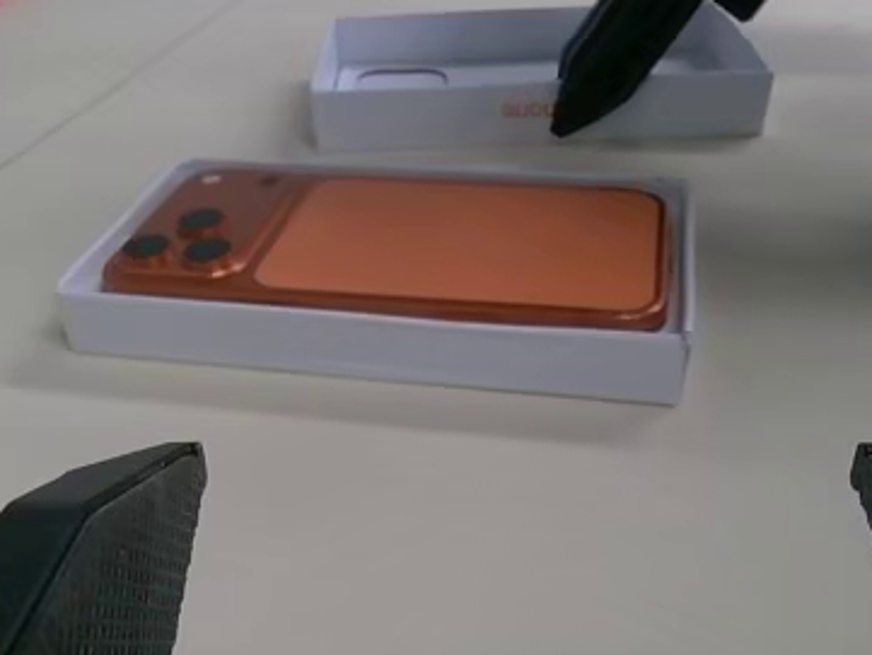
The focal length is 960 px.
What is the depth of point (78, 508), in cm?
7.5
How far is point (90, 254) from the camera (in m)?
0.280
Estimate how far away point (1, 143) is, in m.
0.399
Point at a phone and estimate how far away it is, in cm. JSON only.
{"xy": [503, 252], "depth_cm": 27.0}
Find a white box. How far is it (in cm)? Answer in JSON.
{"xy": [542, 361], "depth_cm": 24.4}
